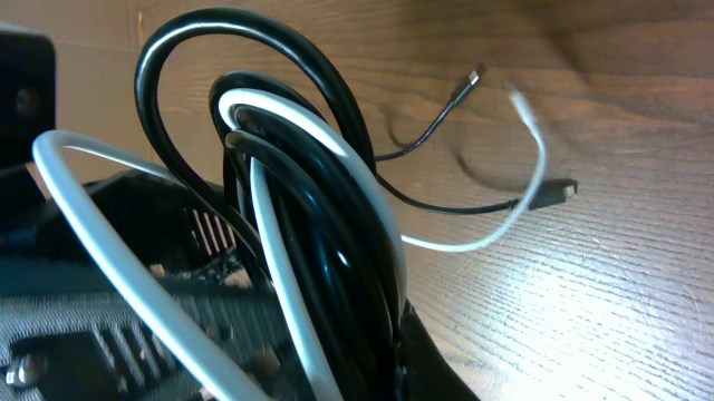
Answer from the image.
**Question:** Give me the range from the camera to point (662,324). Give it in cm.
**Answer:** Maybe 19 cm.

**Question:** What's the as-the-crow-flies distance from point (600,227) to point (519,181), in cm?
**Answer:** Estimated: 5 cm.

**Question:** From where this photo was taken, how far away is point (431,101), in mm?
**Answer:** Depth: 278 mm.

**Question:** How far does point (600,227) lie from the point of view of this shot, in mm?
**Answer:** It's 205 mm away.

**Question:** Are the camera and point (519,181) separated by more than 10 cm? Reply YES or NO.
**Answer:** YES.

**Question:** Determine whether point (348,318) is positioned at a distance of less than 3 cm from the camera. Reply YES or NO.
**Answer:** NO.

